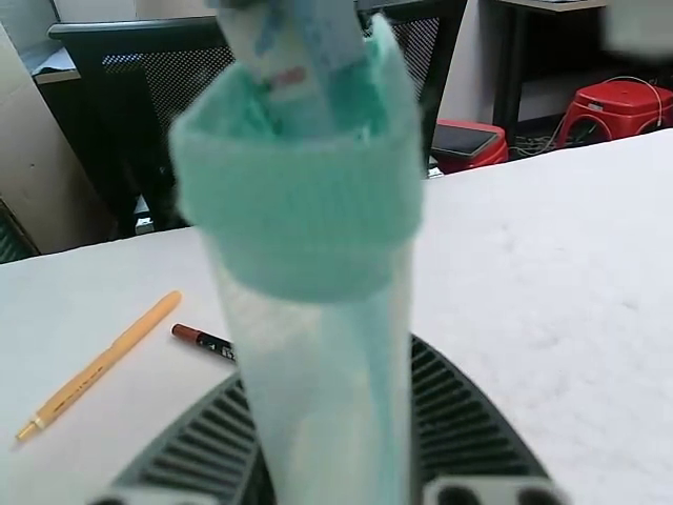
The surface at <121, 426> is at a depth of 11.0 inches.
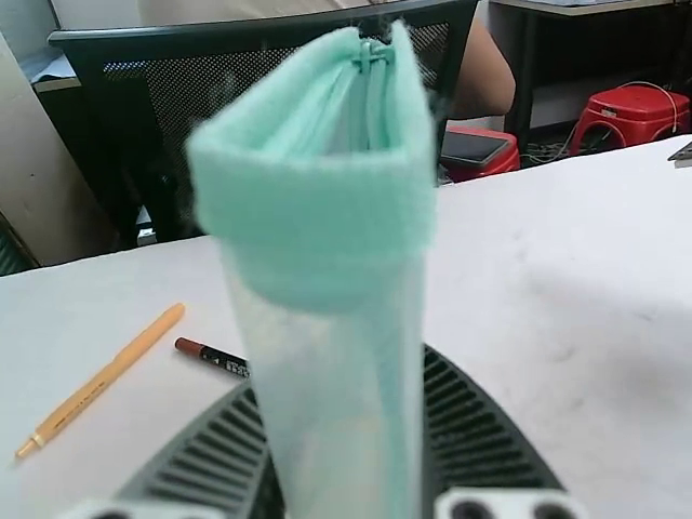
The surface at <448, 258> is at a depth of 14.7 inches.
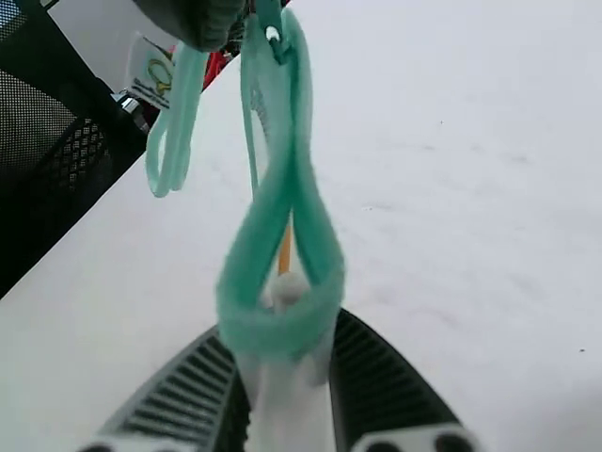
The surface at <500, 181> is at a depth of 10.1 inches.
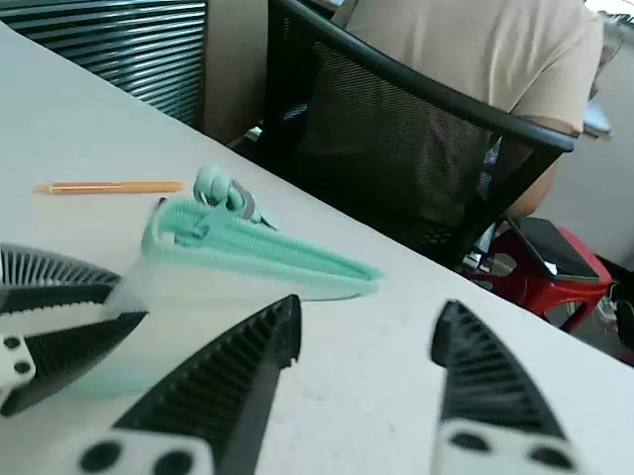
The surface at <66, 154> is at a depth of 19.1 inches.
